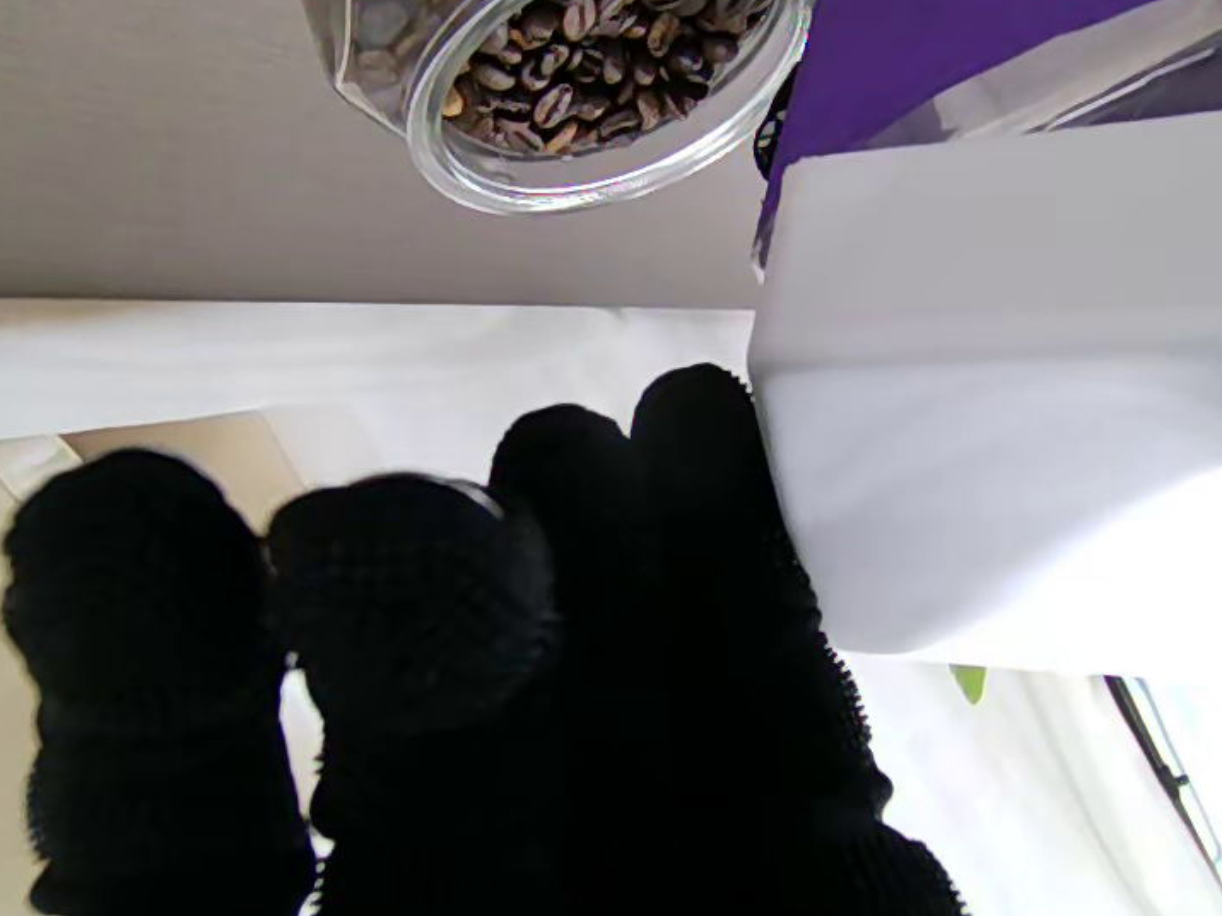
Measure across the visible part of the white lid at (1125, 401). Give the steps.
True span ≈ 6.2 cm
Endpoints: (1099, 126), (1152, 674)
Span in the image = sqrt((1152 - 1099)^2 + (674 - 126)^2) = 551 px
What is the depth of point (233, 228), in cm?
41.1
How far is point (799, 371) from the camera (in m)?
0.097
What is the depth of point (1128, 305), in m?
0.086
